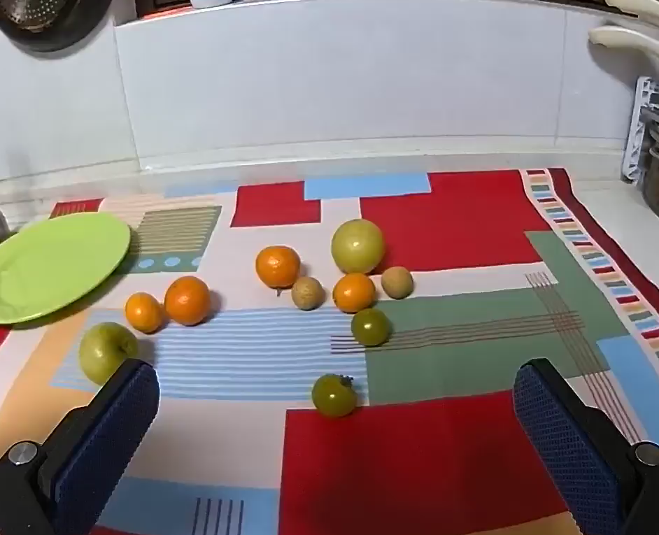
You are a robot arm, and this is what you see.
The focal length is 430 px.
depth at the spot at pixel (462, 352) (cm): 30.8
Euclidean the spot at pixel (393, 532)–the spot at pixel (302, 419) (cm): 9.7
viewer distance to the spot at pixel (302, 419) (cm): 27.0
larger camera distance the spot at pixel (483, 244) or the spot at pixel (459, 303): spot at pixel (483, 244)
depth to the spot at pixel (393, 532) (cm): 20.1
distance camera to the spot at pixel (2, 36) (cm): 41.5
